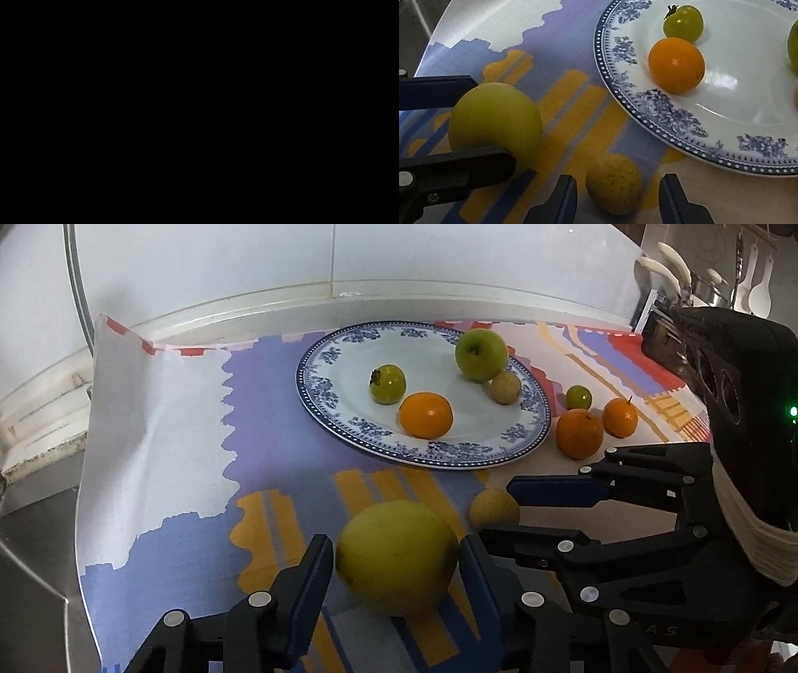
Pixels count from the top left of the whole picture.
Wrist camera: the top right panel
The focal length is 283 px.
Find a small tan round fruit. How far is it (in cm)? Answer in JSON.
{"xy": [614, 183], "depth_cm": 11.2}
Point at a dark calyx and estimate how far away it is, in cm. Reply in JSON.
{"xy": [671, 12], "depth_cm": 18.6}
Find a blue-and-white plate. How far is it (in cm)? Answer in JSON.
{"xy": [760, 153], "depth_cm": 12.7}
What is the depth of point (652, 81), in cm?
16.5
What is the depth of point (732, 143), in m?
0.133
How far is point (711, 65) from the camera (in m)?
0.179
